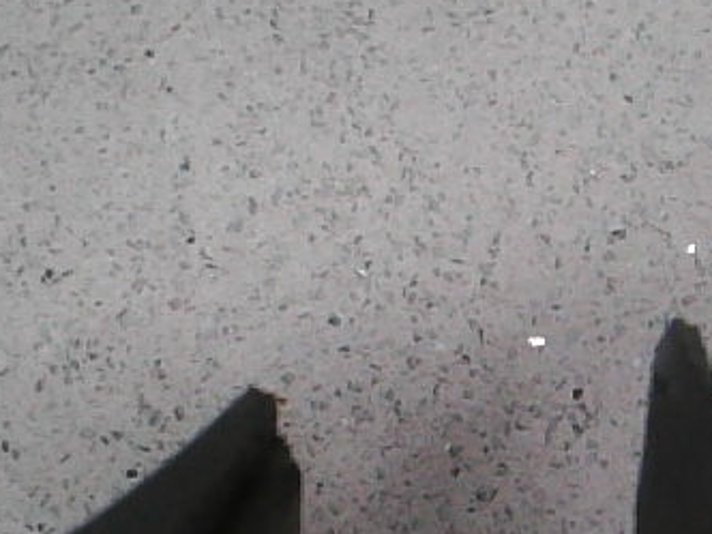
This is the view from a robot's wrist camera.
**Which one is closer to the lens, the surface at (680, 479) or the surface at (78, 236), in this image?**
The surface at (680, 479)

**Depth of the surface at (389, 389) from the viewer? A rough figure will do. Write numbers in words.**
Twenty-five centimetres

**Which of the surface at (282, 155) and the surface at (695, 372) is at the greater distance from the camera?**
The surface at (282, 155)

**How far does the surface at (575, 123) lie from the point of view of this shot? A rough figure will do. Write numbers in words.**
Twenty-six centimetres

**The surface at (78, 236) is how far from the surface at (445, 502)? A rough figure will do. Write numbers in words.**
Eleven centimetres

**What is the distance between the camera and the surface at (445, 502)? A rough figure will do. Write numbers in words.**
Twenty-four centimetres

